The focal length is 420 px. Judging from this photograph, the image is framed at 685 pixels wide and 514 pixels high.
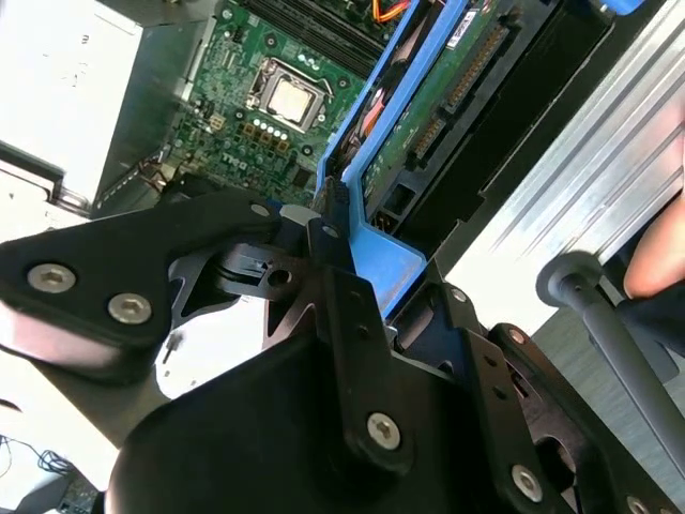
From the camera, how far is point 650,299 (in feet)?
1.834

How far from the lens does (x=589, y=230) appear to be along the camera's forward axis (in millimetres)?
506

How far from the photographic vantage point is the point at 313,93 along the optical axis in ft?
1.320

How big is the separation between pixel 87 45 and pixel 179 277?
244mm

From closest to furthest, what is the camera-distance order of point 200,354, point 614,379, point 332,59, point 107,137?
1. point 107,137
2. point 332,59
3. point 200,354
4. point 614,379

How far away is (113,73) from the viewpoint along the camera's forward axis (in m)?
0.265

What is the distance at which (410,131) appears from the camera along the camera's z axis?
0.444 ft

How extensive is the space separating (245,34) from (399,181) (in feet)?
1.048

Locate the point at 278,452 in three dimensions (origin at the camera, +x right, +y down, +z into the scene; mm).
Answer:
(-9, 29, 61)

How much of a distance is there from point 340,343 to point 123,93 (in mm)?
269

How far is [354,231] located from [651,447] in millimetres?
2574

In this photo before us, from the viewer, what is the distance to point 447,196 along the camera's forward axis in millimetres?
136

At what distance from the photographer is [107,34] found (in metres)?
0.254

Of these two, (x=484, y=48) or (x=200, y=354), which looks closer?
(x=484, y=48)

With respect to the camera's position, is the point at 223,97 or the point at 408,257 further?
the point at 223,97

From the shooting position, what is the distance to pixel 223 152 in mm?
434

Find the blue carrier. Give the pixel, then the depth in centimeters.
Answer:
[394, 262], 13.3 centimeters

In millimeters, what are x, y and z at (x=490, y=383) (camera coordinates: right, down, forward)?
(31, 27, 87)
